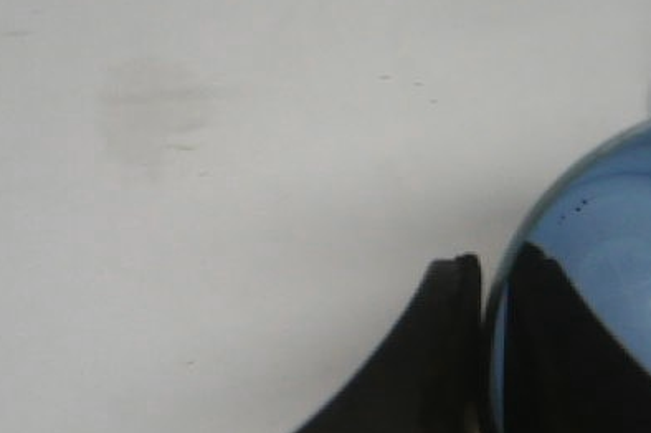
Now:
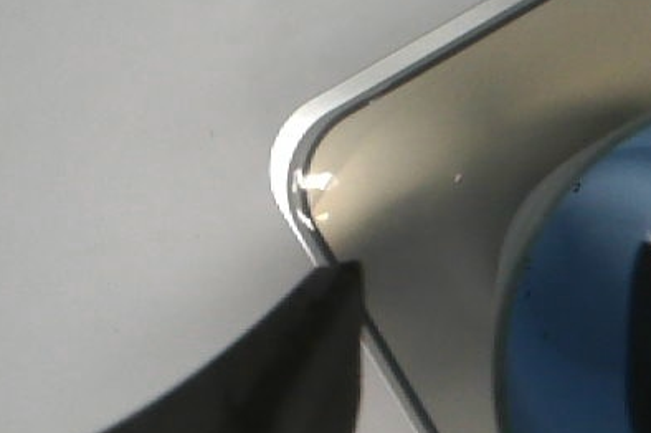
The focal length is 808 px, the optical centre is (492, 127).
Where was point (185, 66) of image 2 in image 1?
[600, 16]
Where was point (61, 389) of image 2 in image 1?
[475, 198]
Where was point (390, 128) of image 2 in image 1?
out of view
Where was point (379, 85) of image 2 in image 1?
out of view
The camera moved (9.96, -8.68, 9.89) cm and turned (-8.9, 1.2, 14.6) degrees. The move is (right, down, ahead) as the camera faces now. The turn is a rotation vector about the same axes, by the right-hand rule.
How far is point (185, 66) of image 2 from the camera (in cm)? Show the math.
In image 1: (600, 16)
Lens distortion: small
With the camera's turn undone = (600, 16) rotated by (8.9, -1.2, -14.6) degrees = (538, -137)
Shift in x = 538 - 185 = 353 px
Pixels from centre = 538 - 492 = 46 px
Depth = (focal length × move right - pixels from centre × move ahead) / shift = (808 × 9.96 - 46 × 9.89) / 353 = (8047.68 - 454.94) / 353 = 7592.74 / 353 = 21.5 cm
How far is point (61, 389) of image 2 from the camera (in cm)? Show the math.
In image 1: (475, 198)
Lens distortion: small
With the camera's turn undone = (475, 198) rotated by (8.9, -1.2, -14.6) degrees = (461, 78)
Shift in x = 461 - 61 = 400 px
Pixels from centre = 461 - 492 = -31 px
Depth = (focal length × move right - pixels from centre × move ahead) / shift = (808 × 9.96 - (-31) × 9.89) / 400 = (8047.68 - (-306.59)) / 400 = 8354.27 / 400 = 20.9 cm
